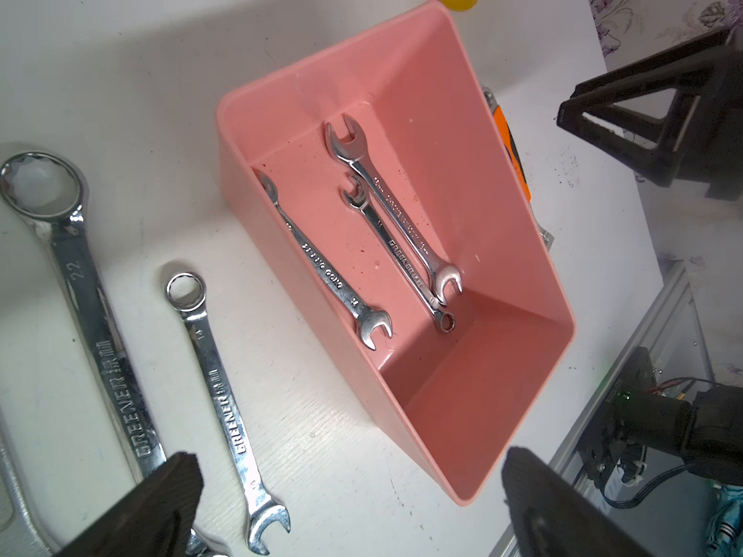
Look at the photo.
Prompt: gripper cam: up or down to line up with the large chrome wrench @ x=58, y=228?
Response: up

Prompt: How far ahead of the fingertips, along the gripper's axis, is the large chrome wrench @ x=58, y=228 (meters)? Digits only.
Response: 0.094

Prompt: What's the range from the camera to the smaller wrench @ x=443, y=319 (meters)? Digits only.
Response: 0.288

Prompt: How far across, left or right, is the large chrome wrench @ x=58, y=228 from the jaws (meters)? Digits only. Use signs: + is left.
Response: 0.149

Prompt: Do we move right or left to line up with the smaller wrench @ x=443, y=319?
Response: right

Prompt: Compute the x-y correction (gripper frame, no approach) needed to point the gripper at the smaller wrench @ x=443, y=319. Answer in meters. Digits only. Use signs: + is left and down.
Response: [-0.080, 0.069]

